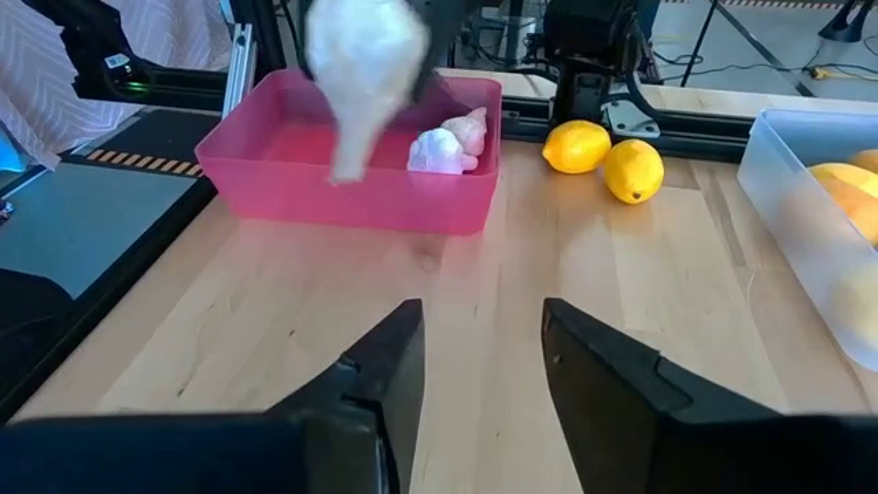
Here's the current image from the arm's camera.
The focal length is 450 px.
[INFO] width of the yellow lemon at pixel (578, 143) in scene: 57 millimeters
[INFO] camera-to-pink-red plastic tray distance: 500 millimeters
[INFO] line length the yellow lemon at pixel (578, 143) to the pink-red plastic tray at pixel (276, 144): 325 millimeters
